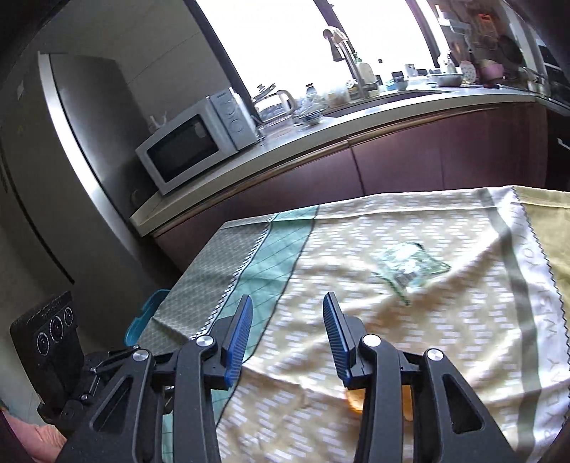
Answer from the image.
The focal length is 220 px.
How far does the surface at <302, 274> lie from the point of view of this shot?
27.8 centimeters
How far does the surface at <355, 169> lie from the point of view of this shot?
60.5 centimeters
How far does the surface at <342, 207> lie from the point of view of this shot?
34.3 centimeters
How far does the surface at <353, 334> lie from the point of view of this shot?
8.6 centimeters
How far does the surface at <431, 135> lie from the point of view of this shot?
54.0 centimeters
